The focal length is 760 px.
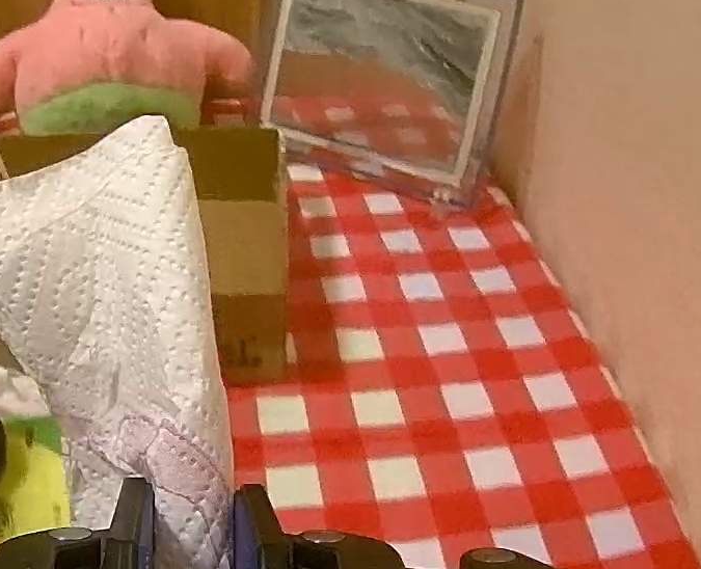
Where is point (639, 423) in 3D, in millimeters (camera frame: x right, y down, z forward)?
(181, 82, 453)

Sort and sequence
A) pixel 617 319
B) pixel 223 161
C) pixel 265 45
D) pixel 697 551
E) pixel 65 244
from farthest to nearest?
pixel 265 45
pixel 223 161
pixel 617 319
pixel 697 551
pixel 65 244

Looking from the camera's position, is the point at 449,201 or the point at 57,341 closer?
the point at 57,341

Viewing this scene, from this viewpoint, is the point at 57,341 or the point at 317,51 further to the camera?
the point at 317,51

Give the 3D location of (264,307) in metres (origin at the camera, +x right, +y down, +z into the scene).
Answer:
(-0.046, 0.013, 0.417)

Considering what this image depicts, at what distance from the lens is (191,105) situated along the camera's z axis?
0.634 m

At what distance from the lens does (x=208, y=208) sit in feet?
1.970

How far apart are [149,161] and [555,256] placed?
476 mm

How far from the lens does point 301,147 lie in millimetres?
666

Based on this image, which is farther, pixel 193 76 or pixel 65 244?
pixel 193 76

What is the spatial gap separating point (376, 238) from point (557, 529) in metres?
0.274

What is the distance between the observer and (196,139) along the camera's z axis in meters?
0.581

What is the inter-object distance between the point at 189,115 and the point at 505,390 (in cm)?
34.9

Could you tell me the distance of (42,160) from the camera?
1.873 feet

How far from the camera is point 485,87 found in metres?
0.584

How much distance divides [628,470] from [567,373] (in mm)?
82

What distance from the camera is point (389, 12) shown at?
1.976 feet

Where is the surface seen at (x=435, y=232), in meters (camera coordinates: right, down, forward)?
(0.067, -0.040, 0.602)

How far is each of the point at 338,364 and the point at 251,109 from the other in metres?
0.294

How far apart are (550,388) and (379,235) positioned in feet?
0.621

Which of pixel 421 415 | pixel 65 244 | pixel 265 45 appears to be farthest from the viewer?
pixel 265 45

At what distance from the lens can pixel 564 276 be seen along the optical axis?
22.35 inches

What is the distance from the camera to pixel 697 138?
390mm
